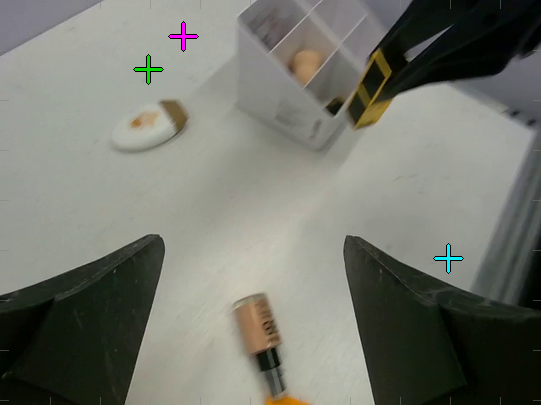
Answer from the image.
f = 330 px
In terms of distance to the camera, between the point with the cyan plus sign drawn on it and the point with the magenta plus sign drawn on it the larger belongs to the point with the magenta plus sign drawn on it.
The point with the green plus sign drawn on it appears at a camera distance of 49.0 cm.
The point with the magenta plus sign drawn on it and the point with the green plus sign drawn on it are 9.1 cm apart.
